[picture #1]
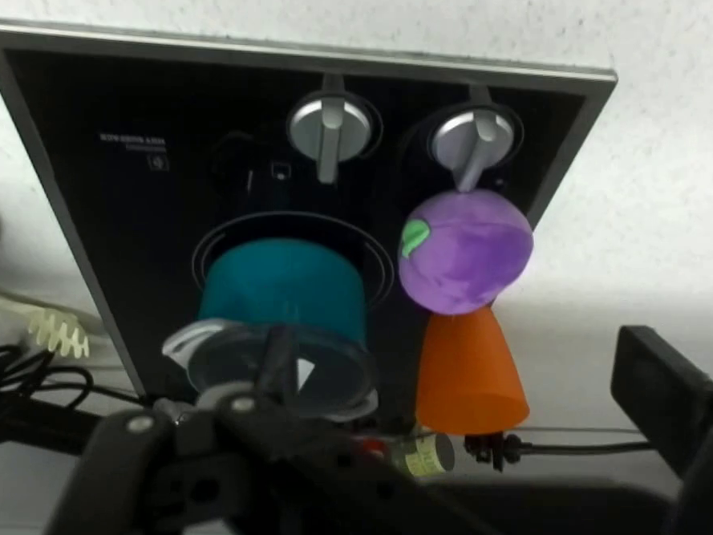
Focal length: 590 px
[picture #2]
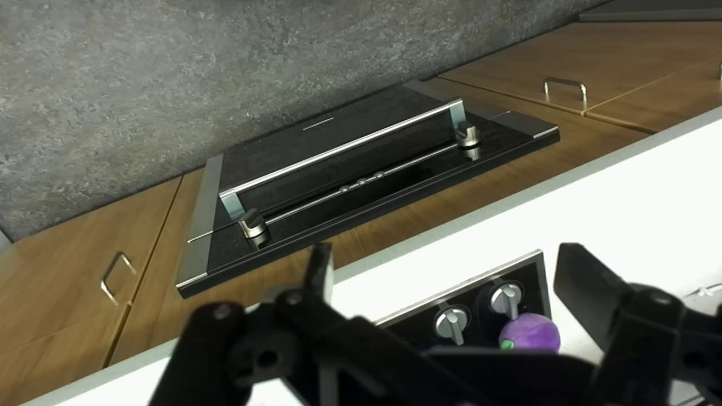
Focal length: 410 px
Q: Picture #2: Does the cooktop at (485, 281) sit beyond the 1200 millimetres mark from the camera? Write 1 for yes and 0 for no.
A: 0
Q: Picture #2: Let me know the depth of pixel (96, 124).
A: The depth is 1143 millimetres.
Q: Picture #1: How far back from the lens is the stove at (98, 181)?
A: I'd estimate 344 millimetres.
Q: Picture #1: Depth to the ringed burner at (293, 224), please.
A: 373 millimetres or so.
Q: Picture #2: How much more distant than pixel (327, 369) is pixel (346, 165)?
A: Estimated 650 millimetres.
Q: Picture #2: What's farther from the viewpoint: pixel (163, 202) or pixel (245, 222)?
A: Pixel (163, 202) sits farther back.
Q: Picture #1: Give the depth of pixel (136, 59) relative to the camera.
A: Somewhere near 282 millimetres.
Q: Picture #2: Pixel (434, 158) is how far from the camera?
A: It's roughly 682 millimetres from the lens.
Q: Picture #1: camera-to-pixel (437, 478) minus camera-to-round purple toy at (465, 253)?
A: 380 millimetres.
